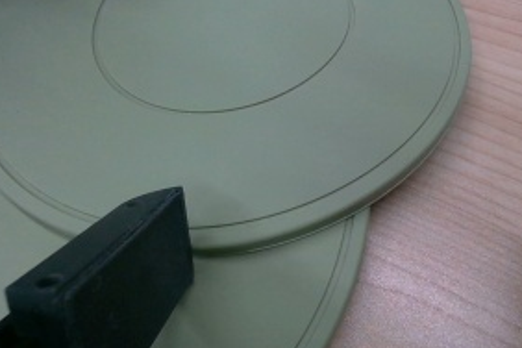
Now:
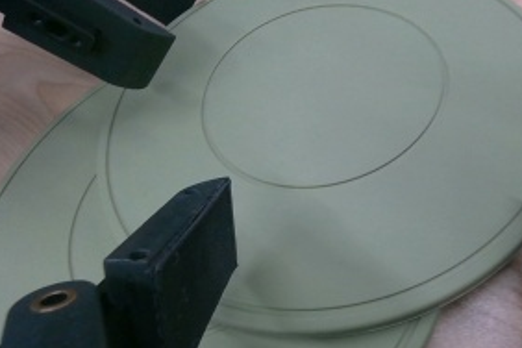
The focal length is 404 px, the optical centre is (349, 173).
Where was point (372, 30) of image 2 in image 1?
out of view
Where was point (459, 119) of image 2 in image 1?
[369, 91]
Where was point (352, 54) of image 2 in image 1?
[256, 22]
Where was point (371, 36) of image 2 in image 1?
[277, 3]
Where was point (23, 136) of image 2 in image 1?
out of view
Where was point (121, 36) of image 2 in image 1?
moved
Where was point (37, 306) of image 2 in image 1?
on the gripper
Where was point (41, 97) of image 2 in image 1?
out of view
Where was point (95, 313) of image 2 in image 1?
on the gripper
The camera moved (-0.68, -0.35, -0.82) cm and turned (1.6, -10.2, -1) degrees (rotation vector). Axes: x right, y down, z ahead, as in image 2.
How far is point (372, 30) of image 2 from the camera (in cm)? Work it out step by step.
Match in image 1: out of view, so can't triangulate
Depth by eye ~ 14.8 cm
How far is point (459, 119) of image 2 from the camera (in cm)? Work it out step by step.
Match in image 1: (369, 91)
Lens distortion: small
With the camera's turn undone = (369, 91) rotated by (-1.6, 10.2, 1) degrees = (444, 102)
Parallax in y = 102 - 119 = -17 px
Pixels from centre = 102 - 173 = -71 px
Depth = (focal length * move down - pixels from centre * move ahead) / parallax = (404 * (-0.35) - (-71) * (-0.82)) / (-17) = (-141.4 - 58.22) / (-17) = -199.62 / (-17) = 11.7 cm
